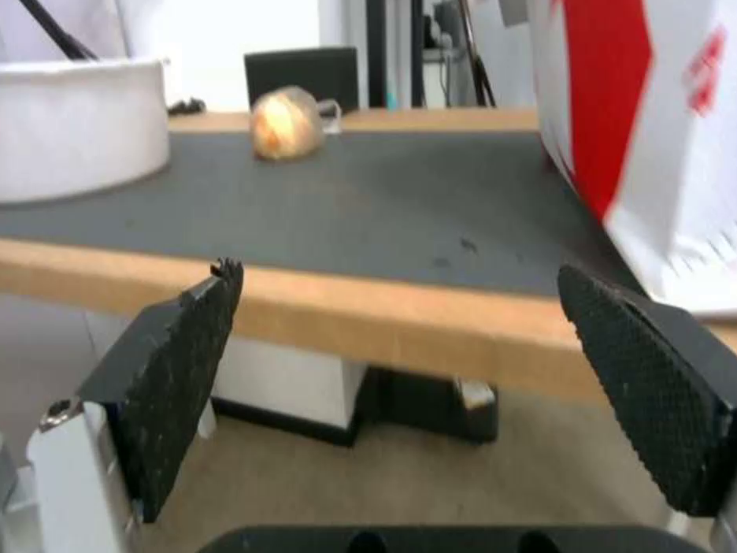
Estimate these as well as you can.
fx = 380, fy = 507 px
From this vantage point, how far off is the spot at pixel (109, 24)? Roughly 0.95 m.
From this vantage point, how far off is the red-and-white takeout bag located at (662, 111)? Roughly 0.17 m.
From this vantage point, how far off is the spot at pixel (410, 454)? Roughly 1.14 m.
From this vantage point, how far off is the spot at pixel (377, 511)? Roughly 1.02 m.
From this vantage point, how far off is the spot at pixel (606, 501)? Roughly 0.99 m.
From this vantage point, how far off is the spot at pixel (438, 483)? Roughly 1.07 m.
